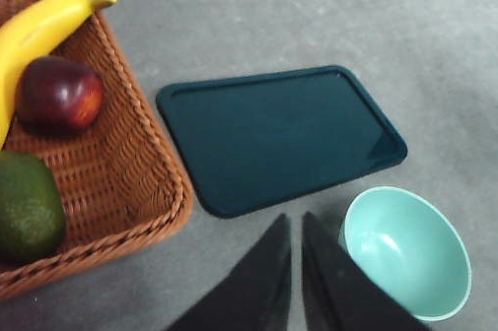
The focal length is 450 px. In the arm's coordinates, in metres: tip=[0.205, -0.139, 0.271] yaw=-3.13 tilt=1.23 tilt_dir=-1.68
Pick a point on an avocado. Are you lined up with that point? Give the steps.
Avocado: at (17, 207)
Going straight down, the gripper lands: below the picture
Offset right in the picture ≈ -0.131 m
Offset up in the picture ≈ 0.106 m
Picture right, in the arm's axes = (cos(yaw), sin(yaw)) = (cos(-3.13), sin(-3.13)) = (-1.000, -0.012)
Picture up, in the arm's axes = (-sin(yaw), cos(yaw)) = (0.012, -1.000)
Move = offset right * picture right + offset up * picture up = -0.131 * (-1.000, -0.012) + 0.106 * (0.012, -1.000) = (0.132, -0.104) m
New position = tip + move = (0.205, -0.139) + (0.132, -0.104) = (0.337, -0.243) m
Length of the move = sqrt(0.132^2 + (-0.104)^2) = 0.168 m
Lined up (within 0.02 m)? 0.168 >= 0.02, so no
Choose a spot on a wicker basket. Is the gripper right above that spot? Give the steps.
Wicker basket: at (137, 167)
Going straight down, the gripper lands: below the picture
Offset right in the picture ≈ -0.073 m
Offset up in the picture ≈ 0.173 m
Picture right, in the arm's axes = (cos(yaw), sin(yaw)) = (cos(-3.13), sin(-3.13)) = (-1.000, -0.012)
Picture up, in the arm's axes = (-sin(yaw), cos(yaw)) = (0.012, -1.000)
Move = offset right * picture right + offset up * picture up = -0.073 * (-1.000, -0.012) + 0.173 * (0.012, -1.000) = (0.075, -0.172) m
New position = tip + move = (0.205, -0.139) + (0.075, -0.172) = (0.280, -0.311) m
Length of the move = sqrt(0.075^2 + (-0.172)^2) = 0.188 m
Lined up (within 0.02 m)? 0.188 >= 0.02, so no
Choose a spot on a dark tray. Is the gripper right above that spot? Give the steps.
Dark tray: at (279, 134)
Going straight down, the gripper lands: below the picture
Offset right in the picture ≈ 0.052 m
Offset up in the picture ≈ 0.284 m
Picture right, in the arm's axes = (cos(yaw), sin(yaw)) = (cos(-3.13), sin(-3.13)) = (-1.000, -0.012)
Picture up, in the arm's axes = (-sin(yaw), cos(yaw)) = (0.012, -1.000)
Move = offset right * picture right + offset up * picture up = 0.052 * (-1.000, -0.012) + 0.284 * (0.012, -1.000) = (-0.049, -0.285) m
New position = tip + move = (0.205, -0.139) + (-0.049, -0.285) = (0.156, -0.424) m
Length of the move = sqrt((-0.049)^2 + (-0.285)^2) = 0.289 m
Lined up (within 0.02 m)? 0.289 >= 0.02, so no
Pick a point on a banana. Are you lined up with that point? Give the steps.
Banana: at (25, 54)
Going straight down, the gripper lands: below the picture
Offset right in the picture ≈ -0.184 m
Offset up in the picture ≈ 0.245 m
Picture right, in the arm's axes = (cos(yaw), sin(yaw)) = (cos(-3.13), sin(-3.13)) = (-1.000, -0.012)
Picture up, in the arm's axes = (-sin(yaw), cos(yaw)) = (0.012, -1.000)
Move = offset right * picture right + offset up * picture up = -0.184 * (-1.000, -0.012) + 0.245 * (0.012, -1.000) = (0.187, -0.243) m
New position = tip + move = (0.205, -0.139) + (0.187, -0.243) = (0.392, -0.382) m
Length of the move = sqrt(0.187^2 + (-0.243)^2) = 0.307 m
Lined up (within 0.02 m)? 0.307 >= 0.02, so no
